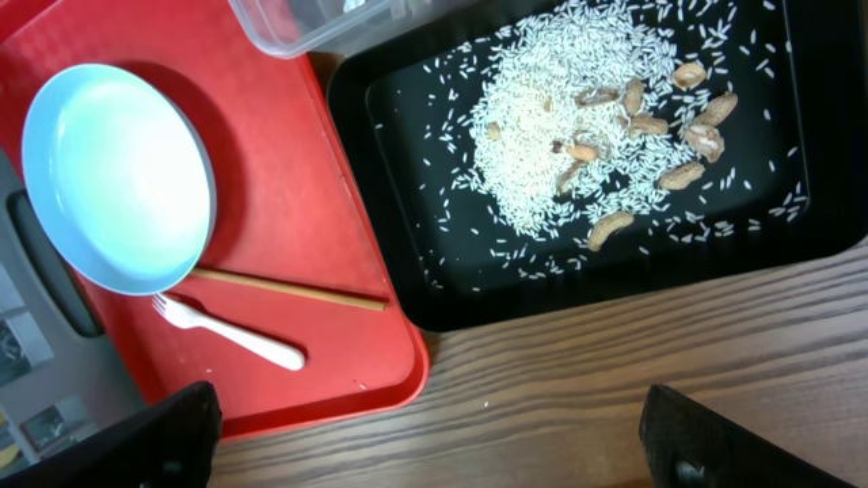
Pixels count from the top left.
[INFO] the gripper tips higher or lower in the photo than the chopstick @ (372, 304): lower
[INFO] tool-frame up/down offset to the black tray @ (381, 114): 26 mm up
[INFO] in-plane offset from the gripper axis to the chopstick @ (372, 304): 47 mm to the left, then 117 mm down
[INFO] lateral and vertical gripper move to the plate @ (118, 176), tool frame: 265 mm to the left, then 31 mm down
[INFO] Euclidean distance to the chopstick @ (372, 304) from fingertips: 258 mm
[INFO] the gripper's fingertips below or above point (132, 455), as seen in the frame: above
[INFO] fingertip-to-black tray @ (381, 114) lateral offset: 35 mm to the left
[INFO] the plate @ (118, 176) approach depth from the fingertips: 285 mm
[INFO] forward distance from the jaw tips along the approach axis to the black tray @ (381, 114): 243 mm
